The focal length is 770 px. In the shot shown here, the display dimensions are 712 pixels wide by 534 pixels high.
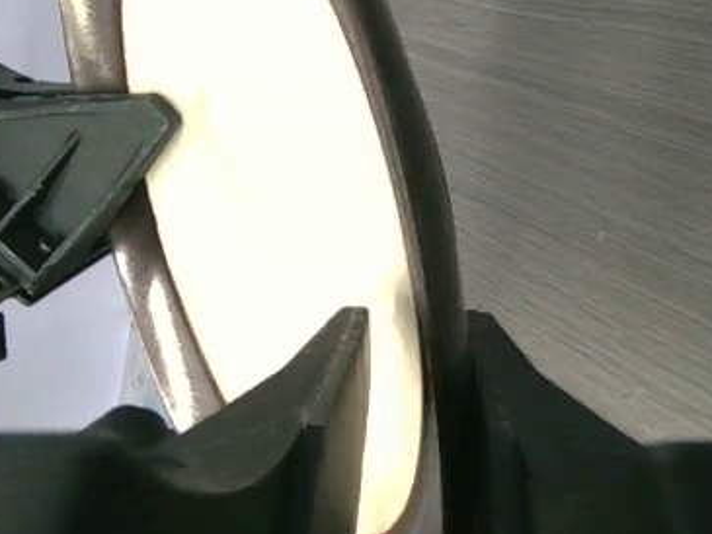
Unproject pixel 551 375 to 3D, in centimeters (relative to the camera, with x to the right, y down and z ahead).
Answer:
(9.3, 5.1, 35.8)

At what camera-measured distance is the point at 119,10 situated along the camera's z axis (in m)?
0.238

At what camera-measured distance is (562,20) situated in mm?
345

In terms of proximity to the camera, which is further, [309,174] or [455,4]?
[455,4]

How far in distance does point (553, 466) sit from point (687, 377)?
0.844 ft

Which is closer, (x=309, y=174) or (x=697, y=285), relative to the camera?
(x=309, y=174)

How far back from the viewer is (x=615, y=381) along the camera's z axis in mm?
328

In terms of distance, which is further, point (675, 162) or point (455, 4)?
point (455, 4)

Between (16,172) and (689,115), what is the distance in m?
0.254

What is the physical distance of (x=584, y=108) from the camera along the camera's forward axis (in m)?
0.337

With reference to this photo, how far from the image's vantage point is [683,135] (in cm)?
29.6

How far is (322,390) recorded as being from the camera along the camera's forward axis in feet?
0.333

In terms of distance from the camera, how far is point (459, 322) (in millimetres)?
108

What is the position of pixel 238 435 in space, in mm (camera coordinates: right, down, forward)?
(-13, 18, 86)

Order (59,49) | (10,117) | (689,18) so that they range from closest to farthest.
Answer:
(10,117)
(689,18)
(59,49)

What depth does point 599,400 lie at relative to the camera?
0.336 m

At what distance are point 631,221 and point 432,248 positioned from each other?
24.0cm

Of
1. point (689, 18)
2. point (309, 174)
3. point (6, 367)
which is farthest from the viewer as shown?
point (6, 367)

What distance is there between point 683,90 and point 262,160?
0.621 feet

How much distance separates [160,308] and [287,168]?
4.42 inches

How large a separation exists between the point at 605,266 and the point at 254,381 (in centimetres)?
17.4

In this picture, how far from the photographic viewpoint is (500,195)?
38.2cm

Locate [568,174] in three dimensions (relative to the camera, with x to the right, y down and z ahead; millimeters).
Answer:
(99, -43, 346)
